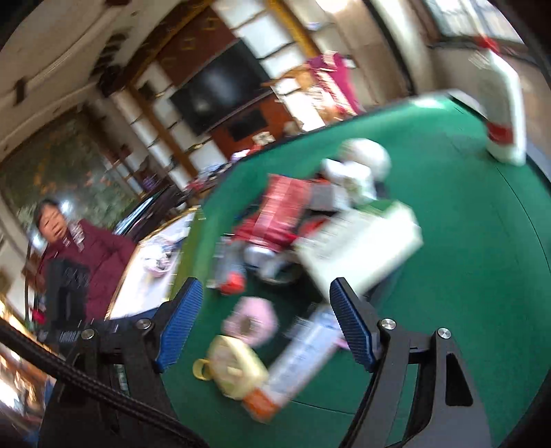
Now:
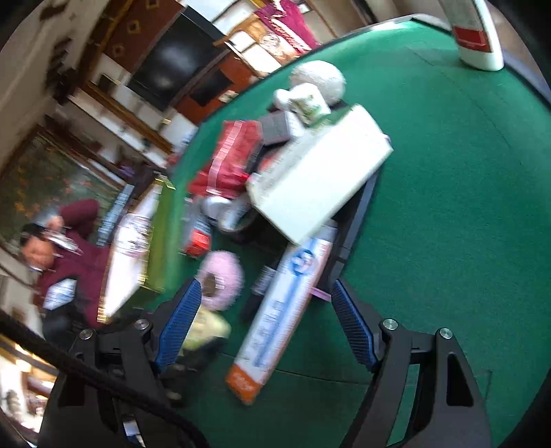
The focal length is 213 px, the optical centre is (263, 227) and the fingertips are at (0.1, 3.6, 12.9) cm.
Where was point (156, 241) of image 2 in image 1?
[182, 267]
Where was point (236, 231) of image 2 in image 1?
[278, 284]
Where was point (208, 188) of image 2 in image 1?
[255, 238]
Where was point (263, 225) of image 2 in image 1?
[304, 283]
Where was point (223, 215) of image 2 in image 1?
[264, 265]
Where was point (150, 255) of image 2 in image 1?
[175, 279]
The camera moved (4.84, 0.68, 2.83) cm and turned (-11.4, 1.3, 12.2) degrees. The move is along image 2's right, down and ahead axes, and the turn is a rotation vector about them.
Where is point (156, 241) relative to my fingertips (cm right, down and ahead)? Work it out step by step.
Match in image 1: (182, 267)
Lens distortion: too large to triangulate
Depth by eye ≈ 32.4 cm
Right of the camera ≈ -18.0 cm
Down from the camera ≈ 2.3 cm
Offset = (right, down, depth) - fingertips = (-18.0, 2.3, 32.4) - (0.1, 3.6, 12.9) = (-18.1, -1.3, 19.5) cm
If I closed now, would that point be between the fingertips? no
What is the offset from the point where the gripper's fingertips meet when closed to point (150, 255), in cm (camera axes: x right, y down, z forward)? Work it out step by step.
Match in image 1: (175, 279)
Lens distortion: too large to triangulate
Depth by eye ≈ 29.6 cm
Right of the camera ≈ -17.6 cm
Down from the camera ≈ 4.3 cm
Offset = (right, down, depth) - fingertips = (-17.6, 4.3, 29.6) - (0.1, 3.6, 12.9) = (-17.7, 0.7, 16.7) cm
If I closed now, would that point be between the fingertips? no
